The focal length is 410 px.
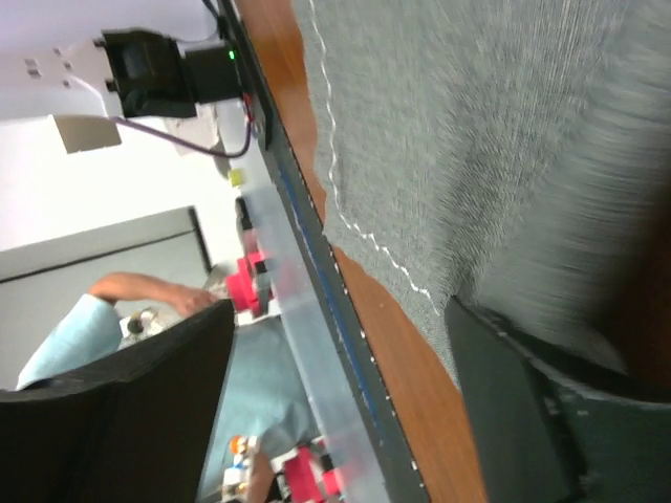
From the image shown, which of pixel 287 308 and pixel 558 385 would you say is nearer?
pixel 558 385

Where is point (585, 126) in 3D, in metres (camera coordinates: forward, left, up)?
(0.103, -0.061, 0.033)

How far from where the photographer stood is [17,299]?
2510mm

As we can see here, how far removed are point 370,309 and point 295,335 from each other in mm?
477

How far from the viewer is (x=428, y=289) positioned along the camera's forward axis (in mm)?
203

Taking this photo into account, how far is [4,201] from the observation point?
2.18m

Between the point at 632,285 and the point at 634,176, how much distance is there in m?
0.03

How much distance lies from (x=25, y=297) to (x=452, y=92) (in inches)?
123.00

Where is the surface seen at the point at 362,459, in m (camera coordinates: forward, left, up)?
(0.517, -0.023, -0.254)

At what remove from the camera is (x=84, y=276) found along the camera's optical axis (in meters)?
2.61

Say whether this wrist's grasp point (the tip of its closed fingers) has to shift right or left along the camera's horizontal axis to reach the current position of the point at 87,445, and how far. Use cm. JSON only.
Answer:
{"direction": "left", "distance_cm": 3.7}

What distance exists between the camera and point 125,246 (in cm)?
268.3

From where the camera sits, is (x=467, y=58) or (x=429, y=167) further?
(x=429, y=167)

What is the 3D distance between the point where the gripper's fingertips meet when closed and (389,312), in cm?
14.7

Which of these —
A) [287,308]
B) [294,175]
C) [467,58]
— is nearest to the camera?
[467,58]

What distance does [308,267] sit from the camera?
48.4 cm

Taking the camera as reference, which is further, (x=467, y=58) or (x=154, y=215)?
(x=154, y=215)

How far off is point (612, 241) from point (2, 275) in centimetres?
319.9

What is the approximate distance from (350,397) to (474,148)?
0.38 meters

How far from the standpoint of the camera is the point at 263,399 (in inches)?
40.96

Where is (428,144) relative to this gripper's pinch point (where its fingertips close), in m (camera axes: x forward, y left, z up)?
(0.021, -0.036, 0.065)

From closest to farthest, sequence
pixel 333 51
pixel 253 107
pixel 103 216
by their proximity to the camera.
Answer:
1. pixel 333 51
2. pixel 253 107
3. pixel 103 216

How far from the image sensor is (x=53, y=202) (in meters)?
2.29

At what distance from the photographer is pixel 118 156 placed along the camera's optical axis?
229.2 cm

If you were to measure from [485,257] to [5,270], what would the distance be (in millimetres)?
3119

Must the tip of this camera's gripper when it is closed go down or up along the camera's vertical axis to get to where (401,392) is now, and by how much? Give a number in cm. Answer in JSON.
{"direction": "down", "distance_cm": 8.6}

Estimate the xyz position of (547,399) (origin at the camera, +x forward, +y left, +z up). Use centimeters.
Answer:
(7.3, -3.6, -2.5)
